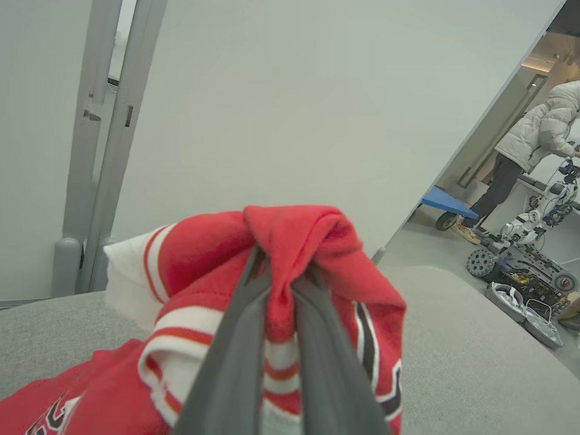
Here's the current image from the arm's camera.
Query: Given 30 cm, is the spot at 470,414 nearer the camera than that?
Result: No
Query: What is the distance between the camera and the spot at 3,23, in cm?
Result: Maybe 31 cm.
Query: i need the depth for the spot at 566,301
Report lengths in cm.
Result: The depth is 215 cm.
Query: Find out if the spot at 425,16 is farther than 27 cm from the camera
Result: Yes
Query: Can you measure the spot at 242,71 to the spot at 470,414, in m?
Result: Around 0.62 m, point to point.
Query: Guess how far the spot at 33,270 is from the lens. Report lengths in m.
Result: That's 0.51 m.
